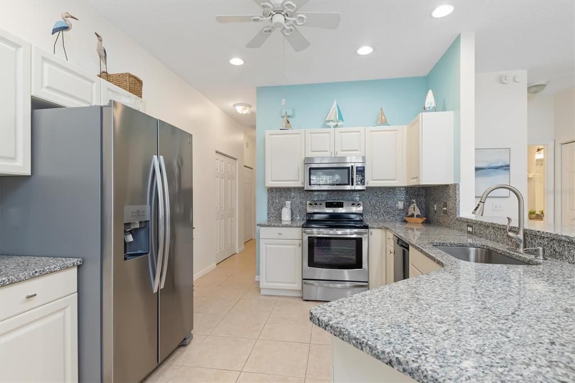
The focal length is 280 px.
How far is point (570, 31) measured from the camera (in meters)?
2.63

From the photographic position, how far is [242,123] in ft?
19.7

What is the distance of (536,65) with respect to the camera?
3332 millimetres

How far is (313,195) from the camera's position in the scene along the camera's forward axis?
3.84 m

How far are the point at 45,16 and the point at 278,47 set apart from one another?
185 centimetres

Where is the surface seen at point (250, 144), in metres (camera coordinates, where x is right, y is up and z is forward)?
(-0.94, 1.20, 7.12)

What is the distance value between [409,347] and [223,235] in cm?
473

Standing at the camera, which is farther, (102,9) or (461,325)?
(102,9)

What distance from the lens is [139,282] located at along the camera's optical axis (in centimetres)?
171

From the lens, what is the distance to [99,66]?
2373 mm

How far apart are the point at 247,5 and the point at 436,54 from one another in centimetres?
208

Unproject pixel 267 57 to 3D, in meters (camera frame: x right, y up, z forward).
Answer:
(-0.22, 1.47, 3.08)

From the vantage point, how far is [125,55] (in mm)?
2670

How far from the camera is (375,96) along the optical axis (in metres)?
3.75

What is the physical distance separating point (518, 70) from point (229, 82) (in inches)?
141

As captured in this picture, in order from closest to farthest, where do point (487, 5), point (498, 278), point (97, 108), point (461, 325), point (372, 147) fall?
point (461, 325) < point (498, 278) < point (97, 108) < point (487, 5) < point (372, 147)

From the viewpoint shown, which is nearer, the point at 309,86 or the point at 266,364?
the point at 266,364

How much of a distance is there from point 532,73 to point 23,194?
5.19 meters

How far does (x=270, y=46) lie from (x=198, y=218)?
8.09 feet

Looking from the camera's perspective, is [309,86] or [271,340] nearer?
[271,340]

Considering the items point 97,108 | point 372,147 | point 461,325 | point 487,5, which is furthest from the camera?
point 372,147

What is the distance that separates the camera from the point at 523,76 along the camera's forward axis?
3410 mm

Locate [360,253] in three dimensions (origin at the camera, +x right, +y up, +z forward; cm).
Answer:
(81, -69, 314)
